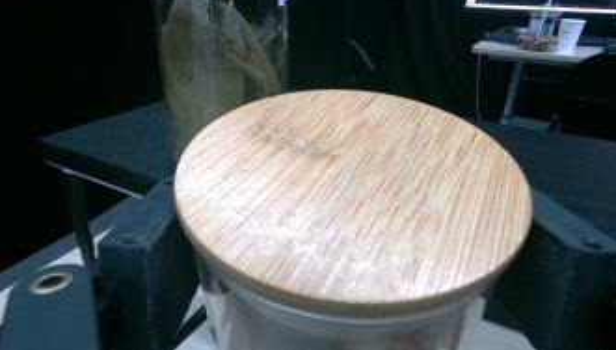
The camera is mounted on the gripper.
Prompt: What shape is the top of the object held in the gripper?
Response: It is round, like a disc.

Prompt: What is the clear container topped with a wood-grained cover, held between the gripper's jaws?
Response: It is a jar.

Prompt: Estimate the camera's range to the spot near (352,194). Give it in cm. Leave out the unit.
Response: 6.1

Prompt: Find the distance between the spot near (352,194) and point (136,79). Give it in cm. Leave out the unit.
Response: 149.6

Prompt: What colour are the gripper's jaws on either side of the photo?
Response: They are black or very dark grey.

